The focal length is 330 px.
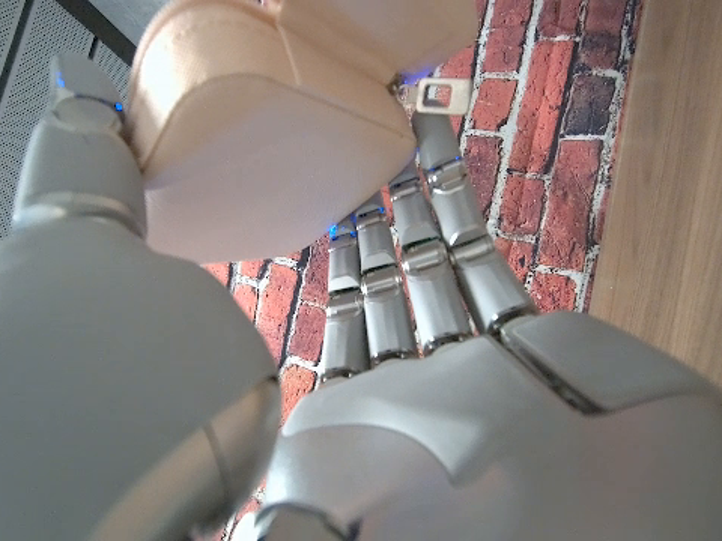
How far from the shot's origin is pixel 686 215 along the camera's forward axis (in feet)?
1.087

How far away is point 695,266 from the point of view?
304 millimetres

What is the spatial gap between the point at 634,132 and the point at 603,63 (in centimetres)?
13.5

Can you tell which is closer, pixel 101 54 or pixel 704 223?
pixel 704 223

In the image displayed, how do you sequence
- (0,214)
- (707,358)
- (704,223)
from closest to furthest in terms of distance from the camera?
(707,358) < (704,223) < (0,214)

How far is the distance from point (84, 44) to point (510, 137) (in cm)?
144.0

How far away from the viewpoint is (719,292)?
0.273 m

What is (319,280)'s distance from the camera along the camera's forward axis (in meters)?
0.553

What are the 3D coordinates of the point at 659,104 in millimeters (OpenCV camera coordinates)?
(352, -180, 422)

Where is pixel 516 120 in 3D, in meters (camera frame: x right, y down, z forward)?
(0.247, -0.219, 0.557)

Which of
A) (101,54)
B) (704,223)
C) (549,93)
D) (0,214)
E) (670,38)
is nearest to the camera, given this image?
(704,223)

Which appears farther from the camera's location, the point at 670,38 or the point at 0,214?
the point at 0,214

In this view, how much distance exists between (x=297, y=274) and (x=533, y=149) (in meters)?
0.419

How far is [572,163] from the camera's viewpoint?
0.527m

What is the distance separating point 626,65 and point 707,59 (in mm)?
194

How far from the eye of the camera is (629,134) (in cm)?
47.8

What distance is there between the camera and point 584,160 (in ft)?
1.710

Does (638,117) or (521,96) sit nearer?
(638,117)

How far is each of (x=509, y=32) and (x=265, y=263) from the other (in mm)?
538

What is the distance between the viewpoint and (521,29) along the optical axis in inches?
22.45

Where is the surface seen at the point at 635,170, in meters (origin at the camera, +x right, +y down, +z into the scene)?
(0.338, -0.113, 0.438)

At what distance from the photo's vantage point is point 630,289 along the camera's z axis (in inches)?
15.40

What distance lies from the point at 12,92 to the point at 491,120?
4.443 feet
